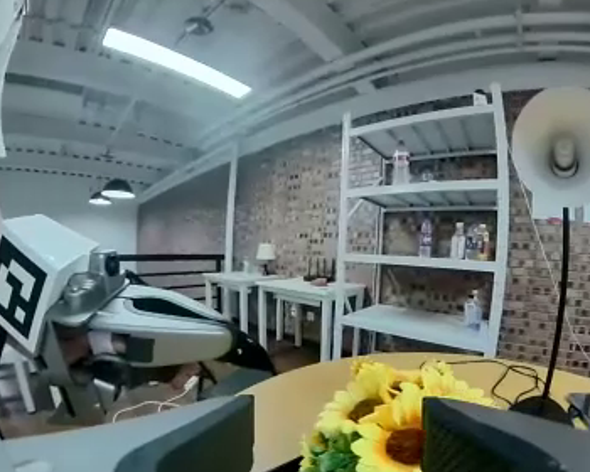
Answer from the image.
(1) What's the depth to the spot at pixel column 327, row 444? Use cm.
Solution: around 17.0 centimeters
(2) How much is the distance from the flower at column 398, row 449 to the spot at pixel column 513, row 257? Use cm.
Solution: around 190.3 centimeters
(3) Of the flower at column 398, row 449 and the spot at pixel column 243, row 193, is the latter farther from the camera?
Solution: yes
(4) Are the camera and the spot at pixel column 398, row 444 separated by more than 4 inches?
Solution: yes
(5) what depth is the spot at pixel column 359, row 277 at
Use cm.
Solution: around 220.0 centimeters
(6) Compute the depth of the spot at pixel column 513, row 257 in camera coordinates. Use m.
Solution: around 1.387 meters
